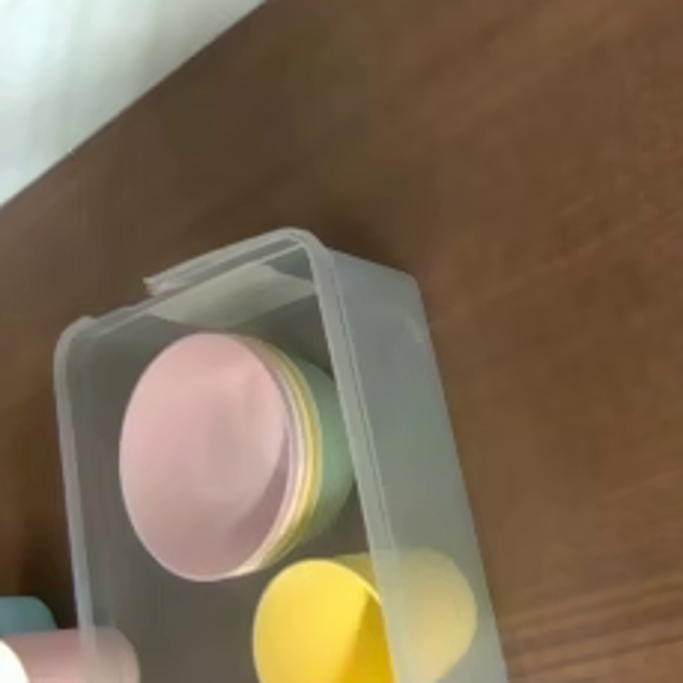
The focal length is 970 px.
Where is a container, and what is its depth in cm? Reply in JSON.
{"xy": [284, 290], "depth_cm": 49.8}
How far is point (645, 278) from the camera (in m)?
0.448
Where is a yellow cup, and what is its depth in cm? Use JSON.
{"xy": [323, 669], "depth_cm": 41.0}
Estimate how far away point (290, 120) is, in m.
0.583
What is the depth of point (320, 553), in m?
0.513
